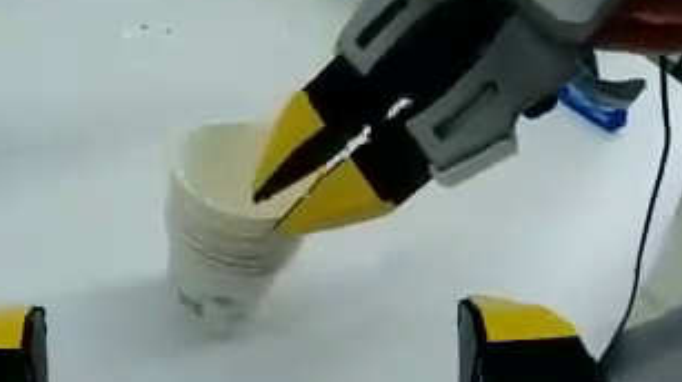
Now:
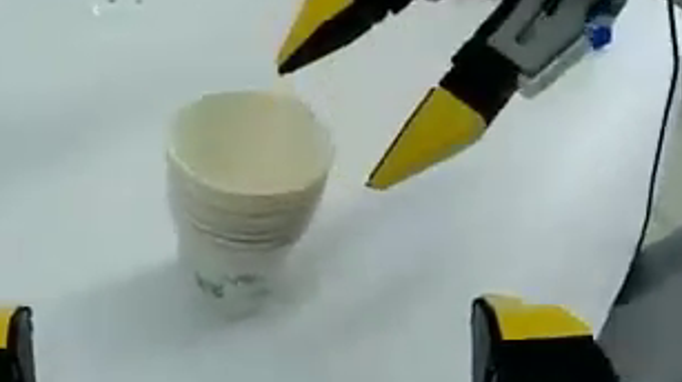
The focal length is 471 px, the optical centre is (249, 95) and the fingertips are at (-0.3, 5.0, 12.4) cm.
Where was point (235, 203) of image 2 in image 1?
[233, 225]
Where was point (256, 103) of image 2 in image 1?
[256, 133]
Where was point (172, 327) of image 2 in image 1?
[155, 339]
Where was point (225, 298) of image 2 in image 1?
[205, 317]
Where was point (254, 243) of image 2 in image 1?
[241, 267]
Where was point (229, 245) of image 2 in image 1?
[217, 266]
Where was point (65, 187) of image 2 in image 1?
[74, 194]
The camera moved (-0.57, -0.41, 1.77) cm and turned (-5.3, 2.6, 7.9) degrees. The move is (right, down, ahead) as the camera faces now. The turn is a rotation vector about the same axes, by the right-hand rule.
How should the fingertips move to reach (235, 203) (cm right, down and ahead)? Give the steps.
In image 1: (233, 225)
Lens distortion: too large to triangulate
Depth by eye ≈ 19.6 cm
Right of the camera = (x - centre x) × depth / focal length = (235 - 249) × 19.6 / 471 = -0.6 cm
Down from the camera = (y - centre y) × depth / focal length = (203 - 95) × 19.6 / 471 = 4.5 cm
From the fingertips = (right, down, depth) - fingertips = (-0.6, 4.5, 19.6) - (-0.3, 5.0, 12.4) = (-0.3, -0.5, 7.2) cm
Between the fingers? no
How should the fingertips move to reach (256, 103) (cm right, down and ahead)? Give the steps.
In image 1: (256, 133)
Lens distortion: too large to triangulate
Depth by eye ≈ 24.0 cm
Right of the camera = (x - centre x) × depth / focal length = (256 - 249) × 24.0 / 471 = 0.4 cm
Down from the camera = (y - centre y) × depth / focal length = (103 - 95) × 24.0 / 471 = 0.4 cm
From the fingertips = (right, down, depth) - fingertips = (0.4, 0.4, 24.0) - (-0.3, 5.0, 12.4) = (0.7, -4.6, 11.6) cm
Between the fingers? no
